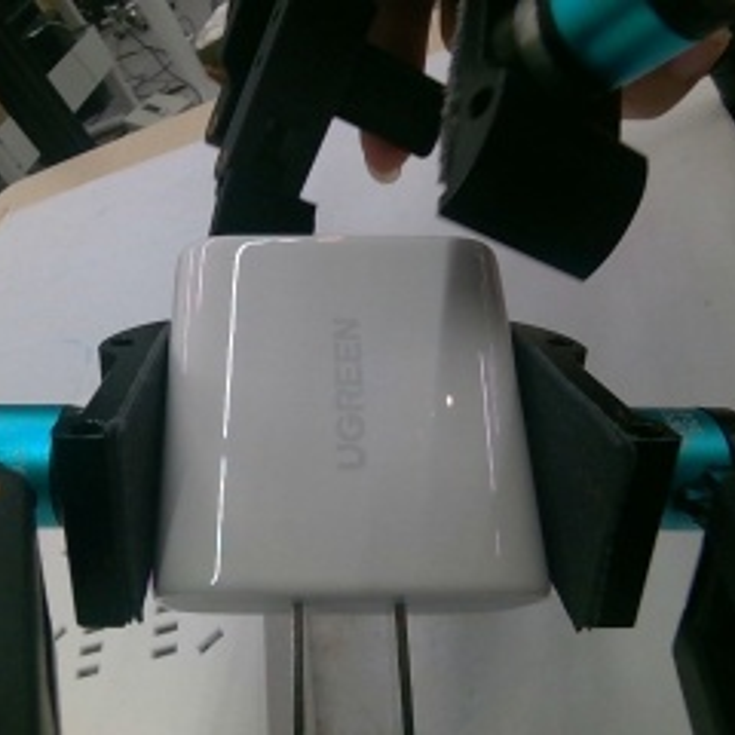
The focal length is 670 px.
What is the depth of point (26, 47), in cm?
146.2
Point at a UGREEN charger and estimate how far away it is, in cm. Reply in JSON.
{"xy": [350, 500], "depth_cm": 8.5}
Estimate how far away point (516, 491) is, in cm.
8.5
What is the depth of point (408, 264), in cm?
9.9
